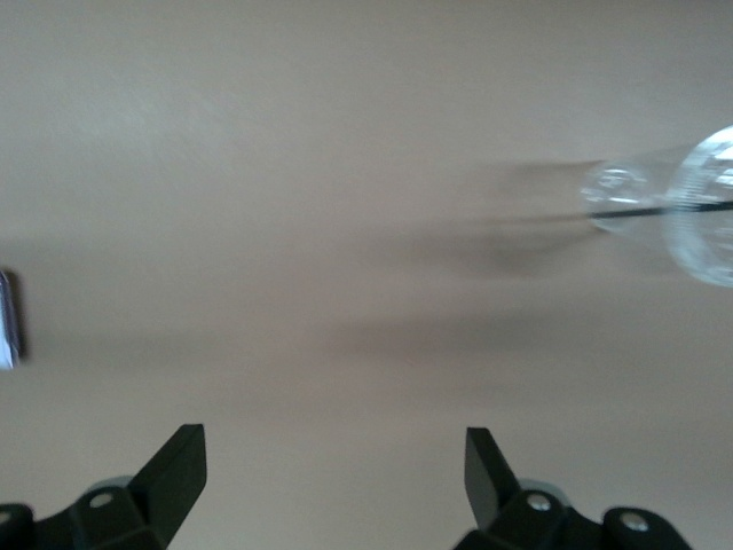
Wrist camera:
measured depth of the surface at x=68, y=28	350 mm.
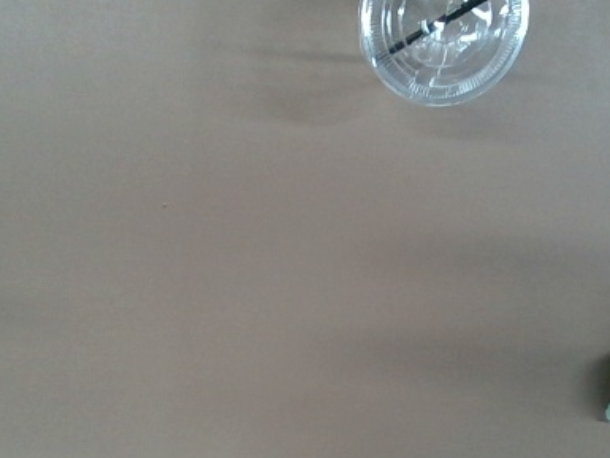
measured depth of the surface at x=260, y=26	509 mm.
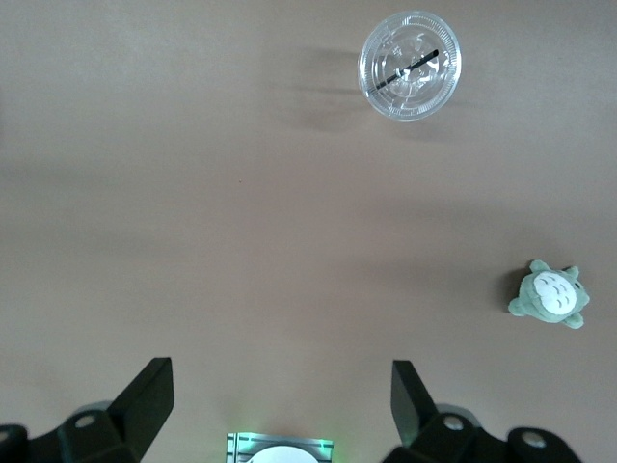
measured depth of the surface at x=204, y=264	580 mm.
